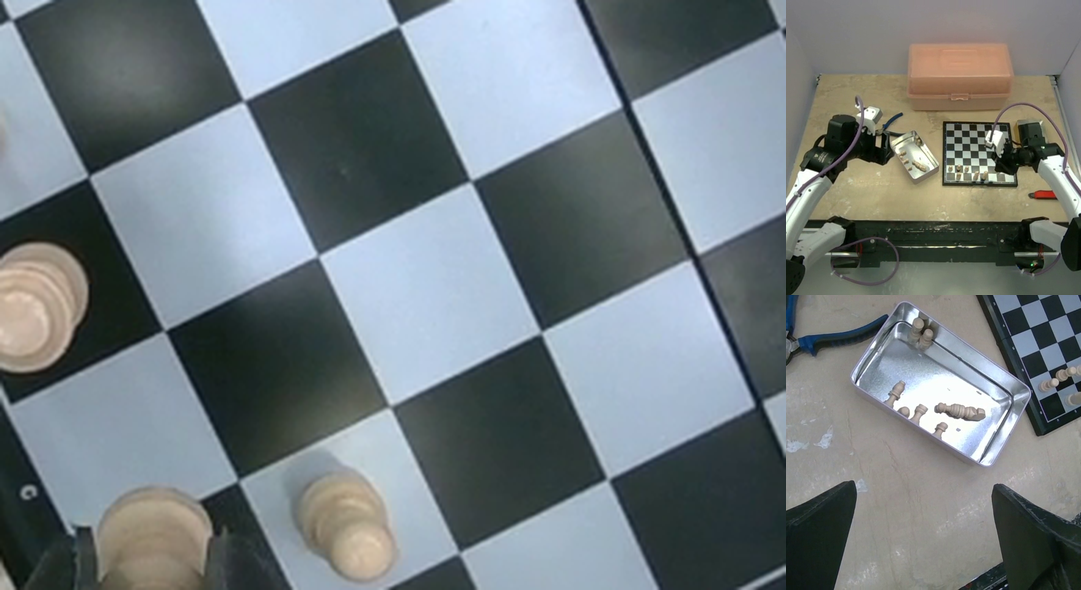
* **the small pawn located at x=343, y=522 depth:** 20.8 cm
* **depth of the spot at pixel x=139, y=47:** 21.2 cm
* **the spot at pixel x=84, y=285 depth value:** 20.7 cm
